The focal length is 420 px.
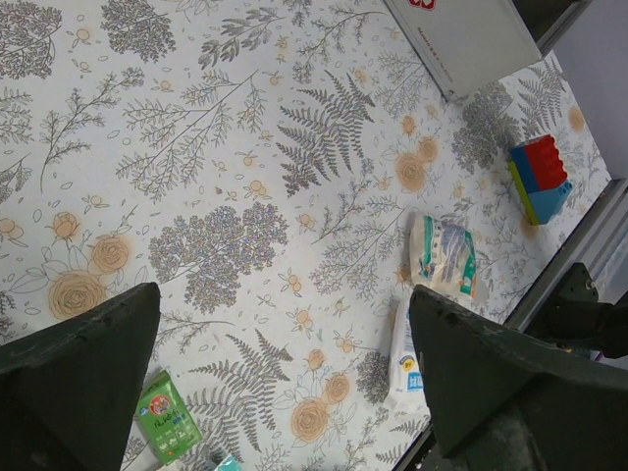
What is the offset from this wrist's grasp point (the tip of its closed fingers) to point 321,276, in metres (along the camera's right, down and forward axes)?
(0.019, 0.020, 0.274)

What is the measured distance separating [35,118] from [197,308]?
0.20 metres

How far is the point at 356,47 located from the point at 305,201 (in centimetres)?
19.0

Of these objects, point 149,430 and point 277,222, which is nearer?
point 149,430

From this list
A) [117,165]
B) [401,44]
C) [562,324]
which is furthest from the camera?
[562,324]

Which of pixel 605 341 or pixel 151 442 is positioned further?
pixel 605 341

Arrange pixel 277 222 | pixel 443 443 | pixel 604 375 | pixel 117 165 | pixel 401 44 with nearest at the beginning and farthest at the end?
pixel 604 375, pixel 443 443, pixel 117 165, pixel 277 222, pixel 401 44

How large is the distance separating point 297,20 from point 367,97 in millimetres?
109

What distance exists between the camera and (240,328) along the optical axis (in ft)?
1.23

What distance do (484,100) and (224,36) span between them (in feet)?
1.18

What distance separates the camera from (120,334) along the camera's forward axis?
0.11 m

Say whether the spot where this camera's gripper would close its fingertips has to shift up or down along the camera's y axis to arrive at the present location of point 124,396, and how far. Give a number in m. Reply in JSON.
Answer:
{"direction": "down", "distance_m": 0.025}

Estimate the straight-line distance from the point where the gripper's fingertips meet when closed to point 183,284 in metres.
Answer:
0.23

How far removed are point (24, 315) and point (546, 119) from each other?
0.69m

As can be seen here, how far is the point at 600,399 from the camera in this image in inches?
2.35

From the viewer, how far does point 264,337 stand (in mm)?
386

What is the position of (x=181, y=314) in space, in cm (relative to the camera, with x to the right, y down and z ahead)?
(-11.3, 6.7, 34.9)

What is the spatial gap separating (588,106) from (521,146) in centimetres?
22.8

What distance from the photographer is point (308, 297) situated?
413 mm

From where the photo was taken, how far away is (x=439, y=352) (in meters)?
0.12

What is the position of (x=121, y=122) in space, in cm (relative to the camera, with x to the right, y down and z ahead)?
(-15.9, -9.3, 33.8)

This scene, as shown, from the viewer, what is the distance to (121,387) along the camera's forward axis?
11.2 cm

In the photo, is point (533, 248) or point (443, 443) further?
point (533, 248)

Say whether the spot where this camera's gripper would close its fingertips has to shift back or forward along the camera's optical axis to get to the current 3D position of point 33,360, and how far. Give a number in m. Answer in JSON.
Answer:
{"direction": "back", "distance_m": 0.073}

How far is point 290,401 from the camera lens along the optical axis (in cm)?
39.4

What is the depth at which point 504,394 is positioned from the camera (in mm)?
84

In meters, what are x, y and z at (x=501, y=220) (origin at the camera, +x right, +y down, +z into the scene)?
(0.247, -0.020, 0.572)
